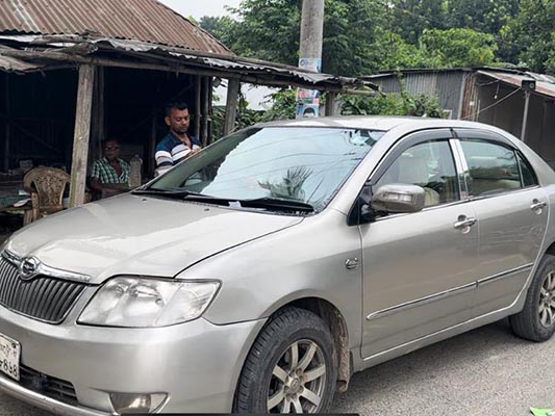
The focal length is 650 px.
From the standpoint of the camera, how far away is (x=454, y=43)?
96.4 feet

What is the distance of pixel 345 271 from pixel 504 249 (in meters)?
1.71

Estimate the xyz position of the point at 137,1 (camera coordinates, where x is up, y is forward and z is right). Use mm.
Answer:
(3365, 10412, -2270)

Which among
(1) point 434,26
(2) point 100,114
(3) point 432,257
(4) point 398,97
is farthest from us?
(1) point 434,26

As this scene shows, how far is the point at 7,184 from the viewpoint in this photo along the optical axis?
878cm

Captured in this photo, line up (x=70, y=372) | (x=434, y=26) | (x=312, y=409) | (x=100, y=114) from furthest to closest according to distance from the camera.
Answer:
(x=434, y=26), (x=100, y=114), (x=312, y=409), (x=70, y=372)

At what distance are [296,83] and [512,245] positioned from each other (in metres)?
4.21

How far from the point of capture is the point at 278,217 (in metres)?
3.40

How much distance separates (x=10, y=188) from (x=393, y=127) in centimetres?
608

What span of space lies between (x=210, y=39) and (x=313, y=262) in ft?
27.0

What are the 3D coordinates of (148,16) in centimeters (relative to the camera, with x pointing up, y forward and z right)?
(303, 1011, -204)

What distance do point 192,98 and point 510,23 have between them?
66.3 ft

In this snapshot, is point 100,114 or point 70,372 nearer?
point 70,372

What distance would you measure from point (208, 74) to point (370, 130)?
3.70 m

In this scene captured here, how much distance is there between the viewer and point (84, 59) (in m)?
5.92

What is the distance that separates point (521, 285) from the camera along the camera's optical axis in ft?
15.9

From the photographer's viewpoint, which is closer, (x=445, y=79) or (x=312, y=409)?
(x=312, y=409)

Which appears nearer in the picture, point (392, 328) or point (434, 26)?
point (392, 328)

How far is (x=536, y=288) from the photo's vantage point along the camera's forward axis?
5.02 metres

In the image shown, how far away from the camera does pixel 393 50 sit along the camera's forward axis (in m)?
24.6

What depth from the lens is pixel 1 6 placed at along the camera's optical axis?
8.22m

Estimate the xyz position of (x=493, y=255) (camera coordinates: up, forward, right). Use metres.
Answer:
(-0.32, 4.46, 1.45)

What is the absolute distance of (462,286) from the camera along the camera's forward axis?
4.22m
